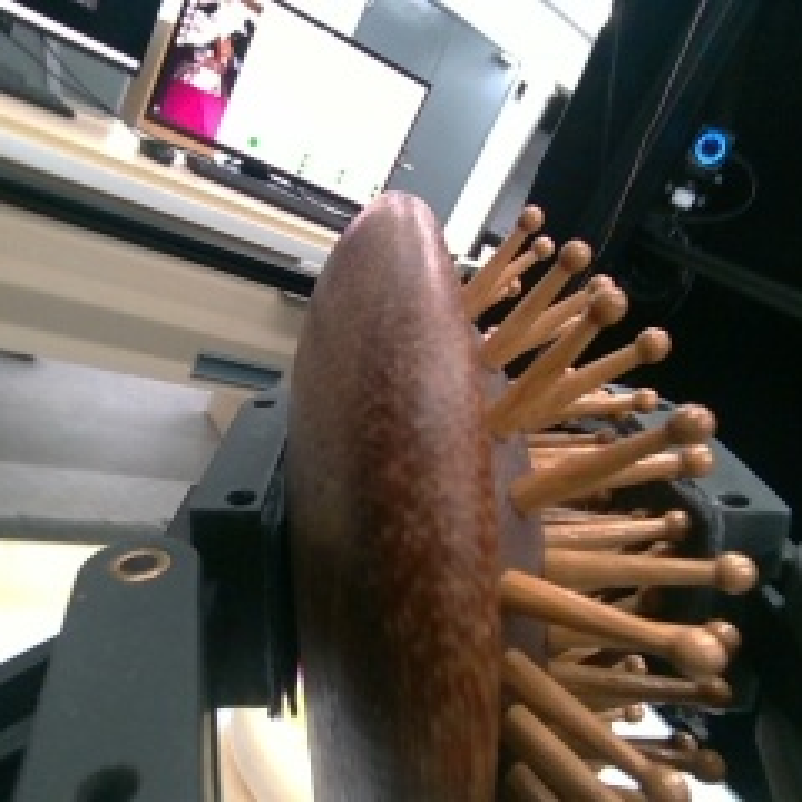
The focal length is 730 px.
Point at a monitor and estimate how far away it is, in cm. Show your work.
Position in the image: (275, 91)
Edges: (172, 39), (399, 152)
Size in pixels = sqrt((399 - 172)^2 + (152 - 39)^2) = 254 px
Real size ≈ 60.2 cm
Depth = focal length * real size / size in pixels = 730 * 60.2 / 254 = 173.0 cm
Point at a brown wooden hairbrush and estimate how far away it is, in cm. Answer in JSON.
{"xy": [426, 509], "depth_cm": 6.3}
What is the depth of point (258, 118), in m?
1.704
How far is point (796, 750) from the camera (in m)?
0.073
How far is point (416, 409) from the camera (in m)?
0.067
